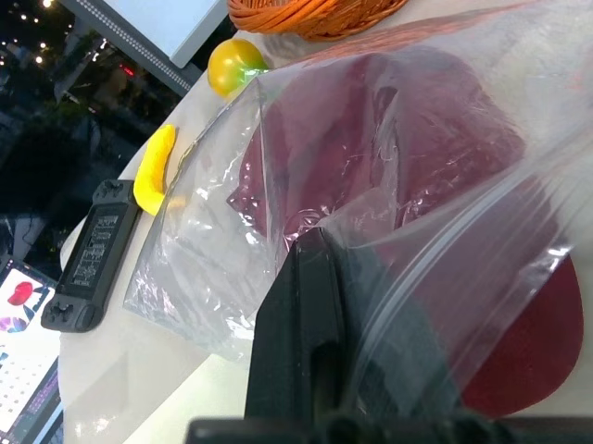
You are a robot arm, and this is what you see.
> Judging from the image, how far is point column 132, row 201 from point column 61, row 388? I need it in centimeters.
23.9
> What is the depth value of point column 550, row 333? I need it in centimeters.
11.4
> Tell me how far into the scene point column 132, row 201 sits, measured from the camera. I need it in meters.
0.475
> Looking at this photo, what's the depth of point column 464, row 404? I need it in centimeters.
11.7
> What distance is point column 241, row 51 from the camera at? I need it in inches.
14.9
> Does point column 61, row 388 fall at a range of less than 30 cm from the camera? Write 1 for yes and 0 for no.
0
